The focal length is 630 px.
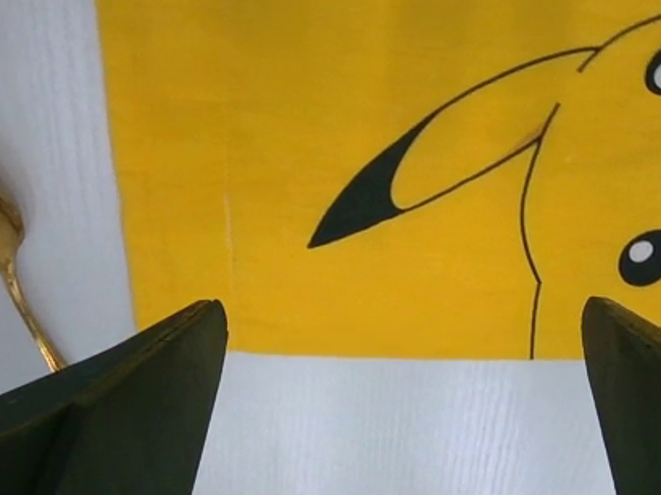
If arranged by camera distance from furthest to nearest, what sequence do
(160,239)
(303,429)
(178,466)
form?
(303,429) → (160,239) → (178,466)

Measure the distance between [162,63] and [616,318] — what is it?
175 millimetres

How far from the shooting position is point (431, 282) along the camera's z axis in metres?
0.272

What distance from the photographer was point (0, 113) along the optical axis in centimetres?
23.5

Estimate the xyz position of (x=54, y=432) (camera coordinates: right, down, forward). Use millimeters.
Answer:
(-34, 23, 82)

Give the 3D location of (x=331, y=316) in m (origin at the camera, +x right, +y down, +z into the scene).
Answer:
(0.001, 0.030, 0.280)

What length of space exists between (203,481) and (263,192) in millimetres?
166

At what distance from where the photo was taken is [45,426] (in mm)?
81

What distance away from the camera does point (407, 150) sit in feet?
0.791

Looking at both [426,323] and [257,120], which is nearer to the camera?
[257,120]

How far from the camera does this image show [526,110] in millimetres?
233

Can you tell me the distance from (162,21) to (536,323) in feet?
0.654

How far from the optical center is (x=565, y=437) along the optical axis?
0.323 m

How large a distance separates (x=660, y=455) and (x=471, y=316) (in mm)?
183

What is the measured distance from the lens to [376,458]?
32.6 centimetres

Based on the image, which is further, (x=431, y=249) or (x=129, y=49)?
(x=431, y=249)

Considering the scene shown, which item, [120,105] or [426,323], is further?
[426,323]

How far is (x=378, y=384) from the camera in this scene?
301mm

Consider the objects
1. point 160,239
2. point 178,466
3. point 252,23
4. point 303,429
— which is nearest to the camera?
point 178,466

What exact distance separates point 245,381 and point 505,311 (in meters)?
0.124

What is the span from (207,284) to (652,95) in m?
0.194

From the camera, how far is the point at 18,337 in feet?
0.930

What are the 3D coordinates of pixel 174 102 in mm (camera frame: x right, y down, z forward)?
(-56, -52, 232)
